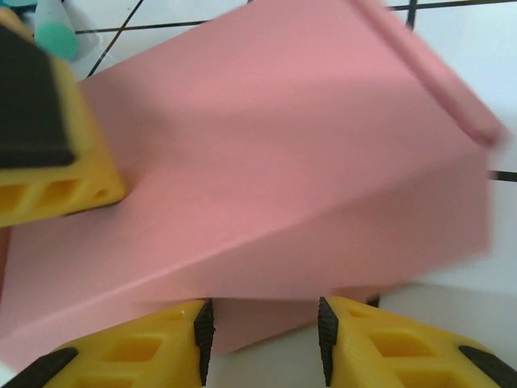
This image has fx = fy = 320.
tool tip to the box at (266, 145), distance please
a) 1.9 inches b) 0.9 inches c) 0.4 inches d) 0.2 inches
a
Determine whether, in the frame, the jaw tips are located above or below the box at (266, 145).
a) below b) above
a
